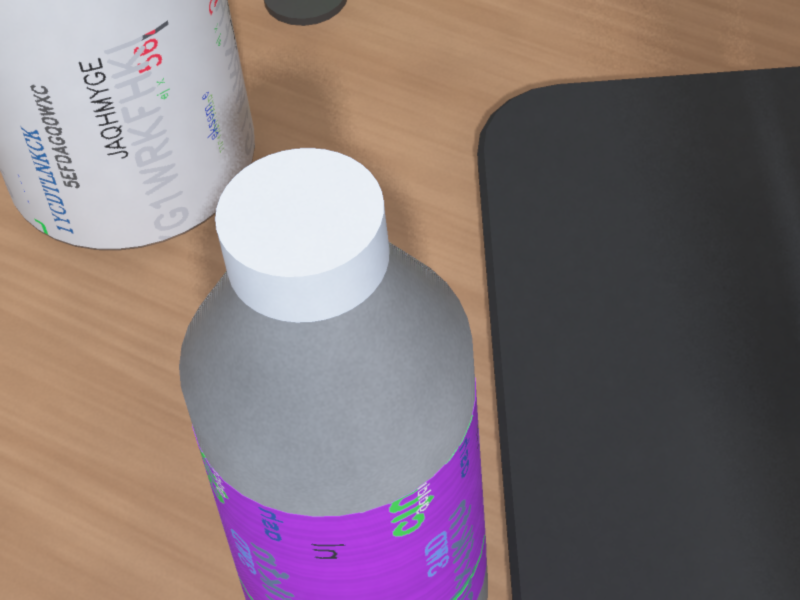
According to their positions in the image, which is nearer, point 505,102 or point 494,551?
point 494,551

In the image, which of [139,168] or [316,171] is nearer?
[316,171]

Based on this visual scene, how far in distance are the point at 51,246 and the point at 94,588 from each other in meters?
0.11

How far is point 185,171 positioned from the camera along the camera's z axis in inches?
18.18

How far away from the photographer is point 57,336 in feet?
1.52

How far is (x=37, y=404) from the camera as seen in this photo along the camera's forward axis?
17.75 inches

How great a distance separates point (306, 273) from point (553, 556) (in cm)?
13.8

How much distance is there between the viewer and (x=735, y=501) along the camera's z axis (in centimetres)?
40.6

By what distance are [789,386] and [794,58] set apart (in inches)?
5.05

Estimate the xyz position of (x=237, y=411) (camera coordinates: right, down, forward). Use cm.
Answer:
(-3.0, 2.1, 31.6)

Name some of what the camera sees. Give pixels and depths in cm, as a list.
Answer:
- bottle (334, 396): 30.9 cm

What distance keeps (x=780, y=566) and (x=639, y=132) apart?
0.14 meters

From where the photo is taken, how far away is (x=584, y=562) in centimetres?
39.9

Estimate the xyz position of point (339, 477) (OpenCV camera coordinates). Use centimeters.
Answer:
(-1.1, 3.3, 31.6)

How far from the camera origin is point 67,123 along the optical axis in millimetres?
436

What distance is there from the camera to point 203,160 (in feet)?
1.52

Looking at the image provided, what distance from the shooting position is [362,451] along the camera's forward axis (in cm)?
31.4

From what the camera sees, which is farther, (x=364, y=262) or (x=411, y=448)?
(x=411, y=448)
